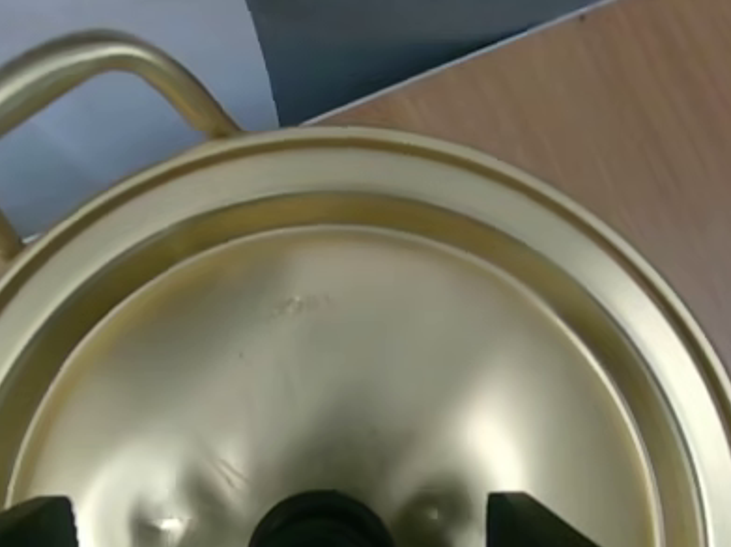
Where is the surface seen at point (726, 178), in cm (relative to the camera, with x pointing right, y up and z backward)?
(11.1, 2.9, -22.6)

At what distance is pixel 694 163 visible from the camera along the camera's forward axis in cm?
22.7

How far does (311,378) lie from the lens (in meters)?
0.15

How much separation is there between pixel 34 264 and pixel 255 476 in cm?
6.2

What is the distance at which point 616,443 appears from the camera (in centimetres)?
14.7

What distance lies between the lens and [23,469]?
0.15m

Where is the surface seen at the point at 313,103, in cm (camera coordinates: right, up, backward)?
(-1.6, 5.3, -23.2)

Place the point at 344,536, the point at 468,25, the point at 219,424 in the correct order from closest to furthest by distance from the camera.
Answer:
the point at 344,536
the point at 219,424
the point at 468,25

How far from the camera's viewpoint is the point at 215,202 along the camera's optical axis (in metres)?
0.15

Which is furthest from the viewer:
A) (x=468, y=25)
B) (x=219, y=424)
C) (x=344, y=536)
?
(x=468, y=25)

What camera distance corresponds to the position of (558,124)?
0.751ft

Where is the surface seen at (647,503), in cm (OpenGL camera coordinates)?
(5.8, -4.7, -14.5)

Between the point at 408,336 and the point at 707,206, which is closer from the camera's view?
the point at 408,336

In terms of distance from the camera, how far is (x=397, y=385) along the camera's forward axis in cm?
14.7

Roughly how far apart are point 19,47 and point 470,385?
0.13 meters

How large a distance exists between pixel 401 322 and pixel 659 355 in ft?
0.17

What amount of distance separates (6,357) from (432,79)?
148 mm

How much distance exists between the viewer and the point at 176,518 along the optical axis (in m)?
0.14

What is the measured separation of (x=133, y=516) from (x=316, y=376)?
4.7 centimetres

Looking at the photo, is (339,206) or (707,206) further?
(707,206)

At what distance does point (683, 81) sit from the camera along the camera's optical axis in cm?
23.1

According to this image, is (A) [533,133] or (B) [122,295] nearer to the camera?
(B) [122,295]

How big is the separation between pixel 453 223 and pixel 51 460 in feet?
0.32
